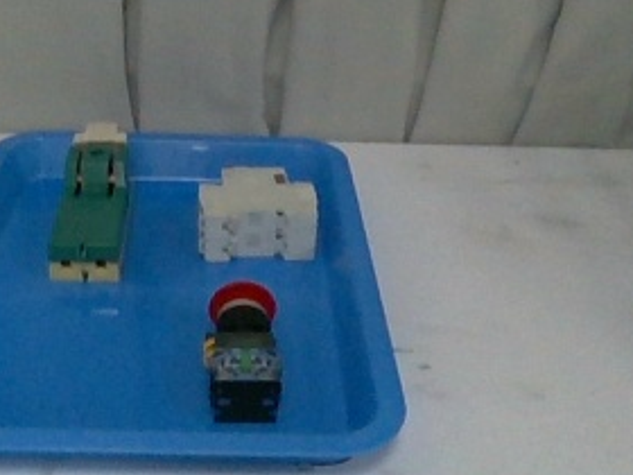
Operator: Nudging the green-and-cream block at [91, 218] so it sits nearer the image's vertical centre line means moving it which way, right or left?
Robot: Right.
Operator: In standard image coordinates, where y grows downward, which of the button at [238, 342] or the white blocky component has the smaller y value?
Robot: The white blocky component.
Operator: If a robot asked for the rightmost of the green-and-cream block at [91, 218] and the button at [238, 342] picked the green-and-cream block at [91, 218], did it make a mistake?
Robot: Yes.
